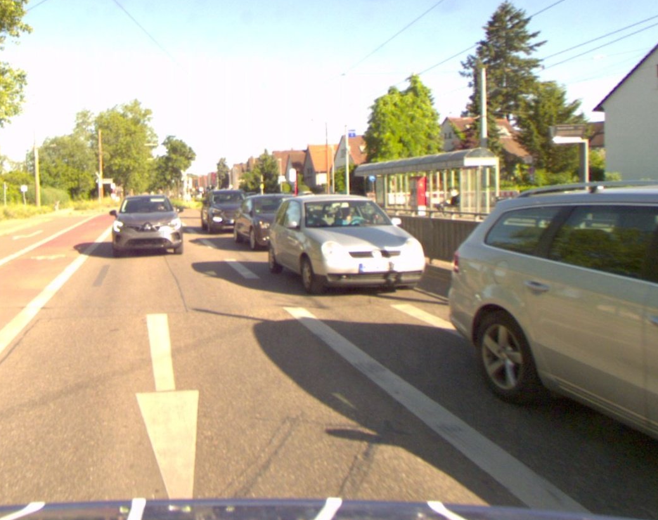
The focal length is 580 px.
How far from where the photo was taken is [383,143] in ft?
199

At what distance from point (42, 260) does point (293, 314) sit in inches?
357

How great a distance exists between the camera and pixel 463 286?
16.7 ft

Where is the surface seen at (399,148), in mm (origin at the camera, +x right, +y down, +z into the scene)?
(6281, -11127, 61870)

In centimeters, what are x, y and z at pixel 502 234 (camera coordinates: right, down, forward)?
(119, -21, 496)

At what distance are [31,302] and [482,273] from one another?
6727 millimetres

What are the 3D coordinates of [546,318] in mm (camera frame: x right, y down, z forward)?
(1231, 338, 4202)

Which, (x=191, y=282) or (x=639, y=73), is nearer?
(x=191, y=282)

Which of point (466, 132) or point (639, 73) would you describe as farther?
point (466, 132)

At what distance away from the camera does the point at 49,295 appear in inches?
359

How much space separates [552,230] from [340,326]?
3.56 meters

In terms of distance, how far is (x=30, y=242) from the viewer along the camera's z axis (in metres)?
19.5

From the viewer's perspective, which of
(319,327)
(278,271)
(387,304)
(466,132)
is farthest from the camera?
(466,132)

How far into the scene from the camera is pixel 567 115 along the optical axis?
72.8 m

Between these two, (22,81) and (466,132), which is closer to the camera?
(22,81)

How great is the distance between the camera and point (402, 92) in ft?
212

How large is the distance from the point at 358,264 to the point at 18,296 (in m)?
5.59

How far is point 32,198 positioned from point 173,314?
4845cm

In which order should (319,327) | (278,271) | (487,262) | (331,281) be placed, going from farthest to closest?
1. (278,271)
2. (331,281)
3. (319,327)
4. (487,262)

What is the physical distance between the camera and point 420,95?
2516 inches

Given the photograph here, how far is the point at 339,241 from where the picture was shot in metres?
9.07

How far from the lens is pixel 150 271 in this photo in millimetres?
12409

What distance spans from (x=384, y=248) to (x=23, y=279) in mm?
7136
